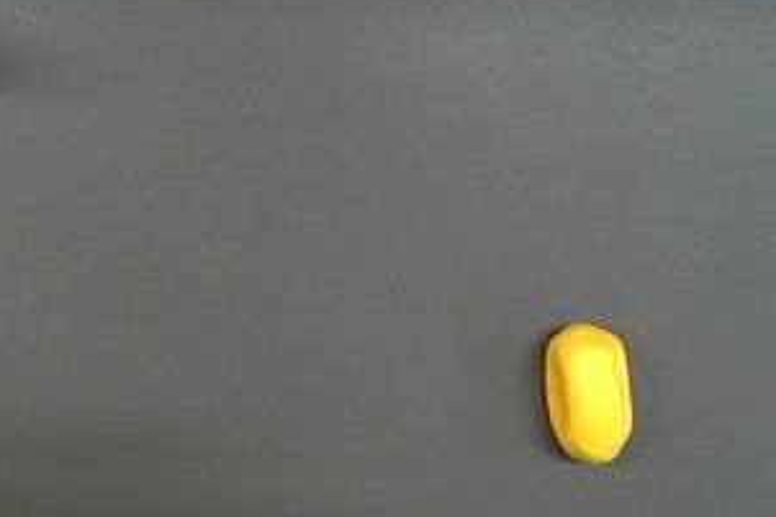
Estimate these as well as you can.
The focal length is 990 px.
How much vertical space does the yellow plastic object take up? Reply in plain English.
It's 0.047m tall.
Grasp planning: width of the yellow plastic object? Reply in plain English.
My estimate is 0.045m.
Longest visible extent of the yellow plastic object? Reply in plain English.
Roughly 0.079m at its longest.
